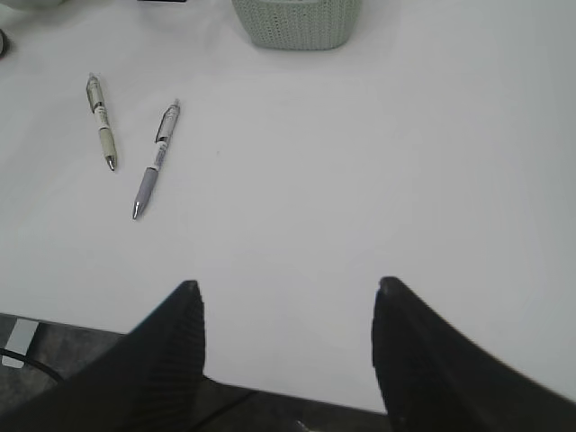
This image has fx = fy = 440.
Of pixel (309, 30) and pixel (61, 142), pixel (61, 142) is lower.
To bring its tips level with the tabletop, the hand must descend 25.6 cm.
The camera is 37.3 cm above the tabletop.
